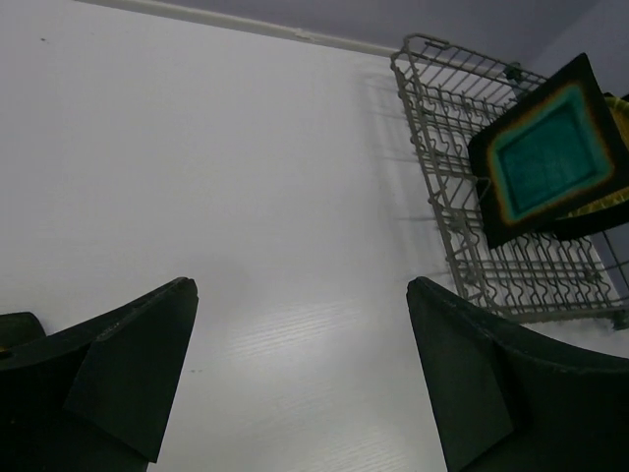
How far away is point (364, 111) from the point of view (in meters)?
0.598

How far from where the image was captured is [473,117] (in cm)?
71.8

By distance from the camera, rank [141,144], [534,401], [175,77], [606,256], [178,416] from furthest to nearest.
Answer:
1. [606,256]
2. [175,77]
3. [141,144]
4. [178,416]
5. [534,401]

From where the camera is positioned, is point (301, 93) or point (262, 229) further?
point (301, 93)

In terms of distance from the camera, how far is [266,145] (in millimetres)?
493

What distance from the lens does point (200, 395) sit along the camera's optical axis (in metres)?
0.347

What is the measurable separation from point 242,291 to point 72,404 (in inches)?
12.95

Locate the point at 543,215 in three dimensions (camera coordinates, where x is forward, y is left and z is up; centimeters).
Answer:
(51.8, -30.6, 3.5)

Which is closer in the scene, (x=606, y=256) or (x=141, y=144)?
(x=141, y=144)

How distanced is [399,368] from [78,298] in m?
0.339

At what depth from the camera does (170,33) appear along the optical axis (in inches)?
19.80

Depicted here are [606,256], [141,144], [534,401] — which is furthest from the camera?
[606,256]

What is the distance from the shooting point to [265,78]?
21.29 inches

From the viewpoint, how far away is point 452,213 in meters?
0.530

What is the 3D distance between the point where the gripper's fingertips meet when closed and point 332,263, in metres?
0.314

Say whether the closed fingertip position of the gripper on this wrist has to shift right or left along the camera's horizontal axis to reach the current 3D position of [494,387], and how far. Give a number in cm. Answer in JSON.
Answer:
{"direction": "right", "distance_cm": 4.3}

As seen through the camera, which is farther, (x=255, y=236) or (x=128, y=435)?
(x=255, y=236)

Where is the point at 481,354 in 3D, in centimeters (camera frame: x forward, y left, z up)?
(8.6, -3.7, -2.5)

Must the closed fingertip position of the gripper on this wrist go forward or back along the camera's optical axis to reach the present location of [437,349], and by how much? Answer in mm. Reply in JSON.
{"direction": "back", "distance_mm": 32}

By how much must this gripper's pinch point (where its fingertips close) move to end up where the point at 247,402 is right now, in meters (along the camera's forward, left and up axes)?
(0.212, 0.060, -0.136)

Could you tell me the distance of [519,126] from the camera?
22.53 inches

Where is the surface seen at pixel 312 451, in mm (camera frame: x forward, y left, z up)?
(368, 5, -203)

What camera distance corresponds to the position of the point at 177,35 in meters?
0.506

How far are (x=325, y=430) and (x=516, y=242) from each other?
1.426 ft

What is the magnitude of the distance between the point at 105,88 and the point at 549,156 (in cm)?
56.9

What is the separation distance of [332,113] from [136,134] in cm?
27.5

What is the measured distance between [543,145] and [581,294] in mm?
272
